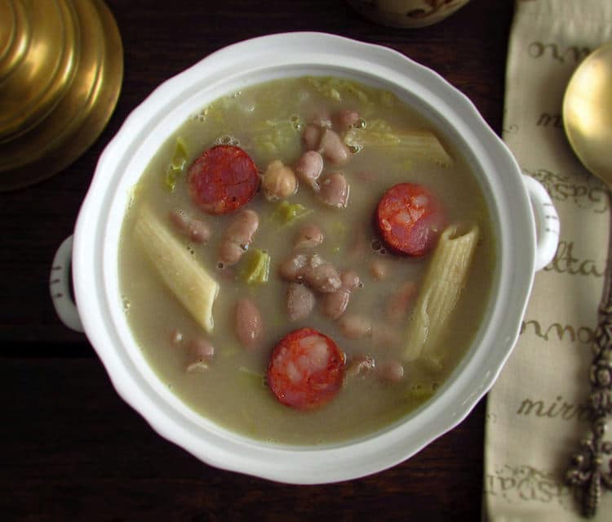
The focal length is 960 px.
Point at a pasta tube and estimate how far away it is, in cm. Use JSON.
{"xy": [440, 289], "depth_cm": 37.2}
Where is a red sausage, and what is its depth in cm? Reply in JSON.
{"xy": [306, 369], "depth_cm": 36.6}
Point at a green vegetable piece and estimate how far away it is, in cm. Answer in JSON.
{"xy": [176, 164], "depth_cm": 38.1}
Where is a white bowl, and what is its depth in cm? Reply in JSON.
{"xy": [237, 78], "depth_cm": 38.2}
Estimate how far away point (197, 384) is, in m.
0.371
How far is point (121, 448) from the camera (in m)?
0.416
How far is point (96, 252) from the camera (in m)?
0.372
